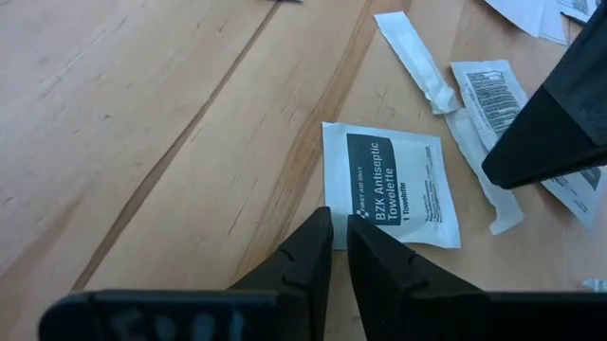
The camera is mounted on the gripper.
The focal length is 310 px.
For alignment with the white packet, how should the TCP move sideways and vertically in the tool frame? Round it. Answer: 2cm to the right / 1cm up.
